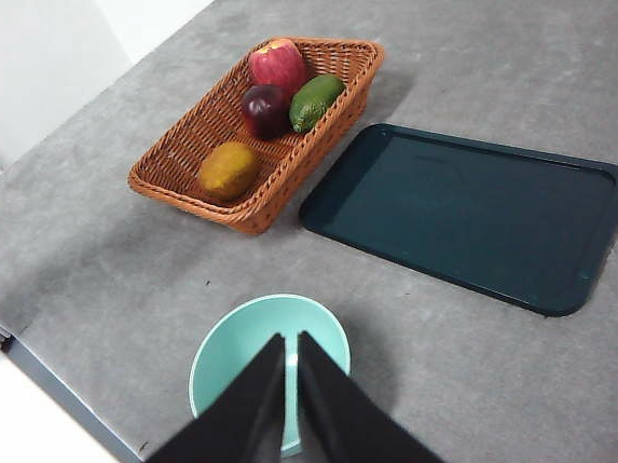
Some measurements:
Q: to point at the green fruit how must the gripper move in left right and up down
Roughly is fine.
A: Right by 3 cm, then up by 1 cm.
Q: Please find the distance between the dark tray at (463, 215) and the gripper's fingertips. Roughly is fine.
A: 36 cm.
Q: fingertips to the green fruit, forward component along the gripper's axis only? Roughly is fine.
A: 44 cm.
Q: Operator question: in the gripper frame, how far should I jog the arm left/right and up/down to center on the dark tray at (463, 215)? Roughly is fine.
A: Right by 16 cm, then down by 7 cm.
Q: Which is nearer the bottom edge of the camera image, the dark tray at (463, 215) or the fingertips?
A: The fingertips.
